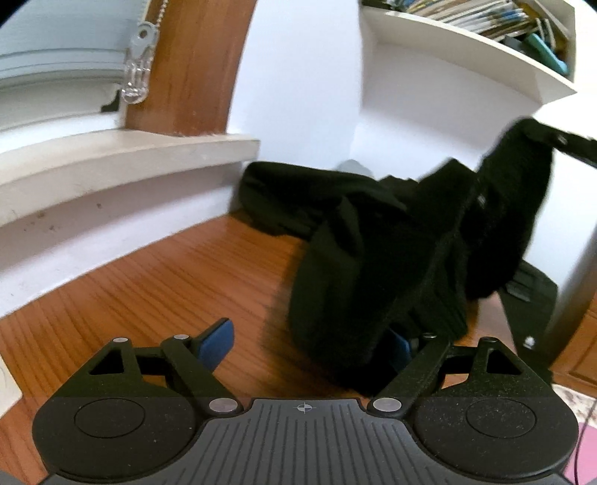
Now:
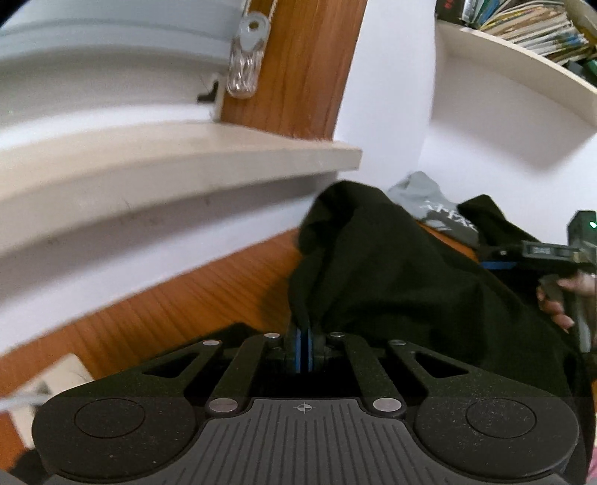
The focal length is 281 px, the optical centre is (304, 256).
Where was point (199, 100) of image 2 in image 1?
[102, 110]
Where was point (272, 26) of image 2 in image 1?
[161, 32]
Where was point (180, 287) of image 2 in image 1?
[81, 287]
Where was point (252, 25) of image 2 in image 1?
[142, 34]
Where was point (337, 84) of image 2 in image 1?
[224, 78]
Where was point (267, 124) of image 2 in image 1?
[158, 126]
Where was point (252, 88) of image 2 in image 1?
[143, 93]
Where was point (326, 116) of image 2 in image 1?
[215, 110]
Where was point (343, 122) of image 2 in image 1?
[245, 115]
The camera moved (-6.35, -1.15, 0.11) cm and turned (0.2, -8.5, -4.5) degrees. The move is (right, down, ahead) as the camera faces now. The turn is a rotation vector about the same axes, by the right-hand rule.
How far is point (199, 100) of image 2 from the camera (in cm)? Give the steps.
In image 1: (102, 110)
Lens distortion: too large to triangulate
Depth by eye ≈ 24.2 cm
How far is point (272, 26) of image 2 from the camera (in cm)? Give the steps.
In image 1: (161, 32)
Lens distortion: too large to triangulate
Depth by eye ≈ 19.4 cm
